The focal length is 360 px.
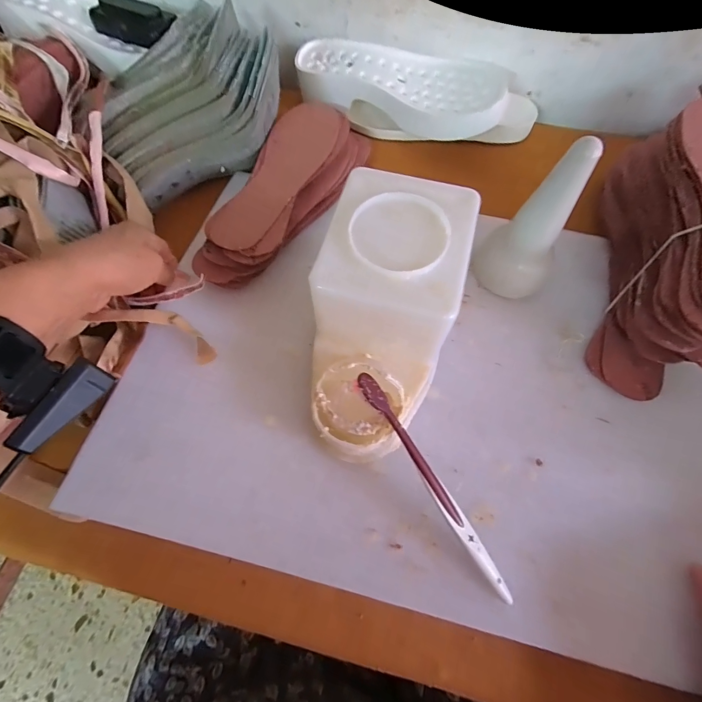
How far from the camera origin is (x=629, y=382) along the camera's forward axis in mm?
312

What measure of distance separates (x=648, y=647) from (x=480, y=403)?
0.189 meters

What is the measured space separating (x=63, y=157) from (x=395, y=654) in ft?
1.735

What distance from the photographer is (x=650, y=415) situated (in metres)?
0.303

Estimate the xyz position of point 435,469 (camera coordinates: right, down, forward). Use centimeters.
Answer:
(6.9, 9.7, 29.0)

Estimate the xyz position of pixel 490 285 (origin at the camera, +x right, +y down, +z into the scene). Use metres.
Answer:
(0.138, -0.065, 0.351)

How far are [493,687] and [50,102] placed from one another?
2.351 feet

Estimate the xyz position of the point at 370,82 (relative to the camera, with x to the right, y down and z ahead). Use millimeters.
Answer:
(23, -324, 429)

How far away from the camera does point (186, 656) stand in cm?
35.9

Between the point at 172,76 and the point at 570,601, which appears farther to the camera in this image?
the point at 172,76

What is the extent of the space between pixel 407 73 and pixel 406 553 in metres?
0.518

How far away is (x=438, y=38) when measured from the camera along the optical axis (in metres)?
0.420

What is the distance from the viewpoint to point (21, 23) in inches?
17.17

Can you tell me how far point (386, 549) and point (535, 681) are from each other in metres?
0.125

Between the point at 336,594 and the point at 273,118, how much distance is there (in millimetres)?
474

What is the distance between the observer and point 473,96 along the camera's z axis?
40.4cm

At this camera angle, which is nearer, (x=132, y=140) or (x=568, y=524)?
(x=568, y=524)

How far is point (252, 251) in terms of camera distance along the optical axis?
0.323 m

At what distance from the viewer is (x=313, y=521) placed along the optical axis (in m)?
0.271

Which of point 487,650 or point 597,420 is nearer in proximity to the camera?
point 487,650

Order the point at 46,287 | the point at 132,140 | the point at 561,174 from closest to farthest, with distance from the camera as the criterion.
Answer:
the point at 46,287 → the point at 561,174 → the point at 132,140

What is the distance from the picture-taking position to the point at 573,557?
26.5cm

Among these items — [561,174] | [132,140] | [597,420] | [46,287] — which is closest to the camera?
[46,287]
